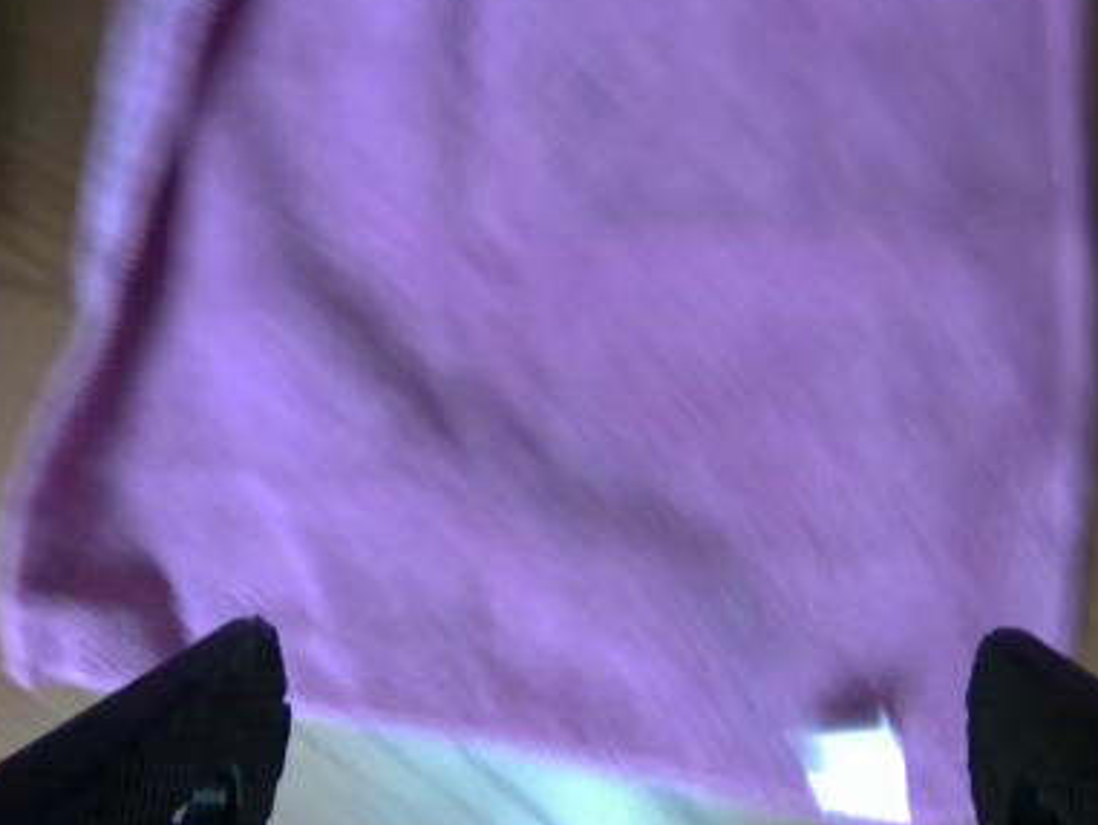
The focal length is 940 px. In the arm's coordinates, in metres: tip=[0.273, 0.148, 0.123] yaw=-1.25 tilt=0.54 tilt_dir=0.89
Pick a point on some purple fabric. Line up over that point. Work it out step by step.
Purple fabric: pixel (574, 393)
Going straight down, the gripper lands at: (794, 515)
Offset right in the image ≈ -0.055 m
Offset up in the image ≈ 0.028 m
Image right, in the arm's axes = (cos(yaw), sin(yaw)) = (cos(-1.25), sin(-1.25)) = (0.315, -0.949)
Image up, in the arm's axes = (-sin(yaw), cos(yaw)) = (0.949, 0.315)
Move = offset right · image right + offset up · image up = -0.055 · (0.315, -0.949) + 0.028 · (0.949, 0.315) = (0.009, 0.061) m
Goal = tip + move = (0.273, 0.148) + (0.009, 0.061) = (0.282, 0.209) m
Length of the move = √(0.009² + 0.061²) = 0.062 m
Lined up before moving (within 0.02 m)? 0.062 ≥ 0.02, so no
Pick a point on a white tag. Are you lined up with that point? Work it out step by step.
White tag: pixel (854, 754)
Going straight down, the gripper lands at: (794, 515)
Offset right in the image ≈ 0.015 m
Offset up in the image ≈ -0.054 m
Image right, in the arm's axes = (cos(yaw), sin(yaw)) = (cos(-1.25), sin(-1.25)) = (0.315, -0.949)
Image up, in the arm's axes = (-sin(yaw), cos(yaw)) = (0.949, 0.315)
Move = offset right · image right + offset up · image up = 0.015 · (0.315, -0.949) + (-0.054) · (0.949, 0.315) = (-0.047, -0.031) m
Goal = tip + move = (0.273, 0.148) + (-0.047, -0.031) = (0.226, 0.117) m
Length of the move = √((-0.047)² + (-0.031)²) = 0.056 m
Lined up (within 0.02 m)? 0.056 ≥ 0.02, so no
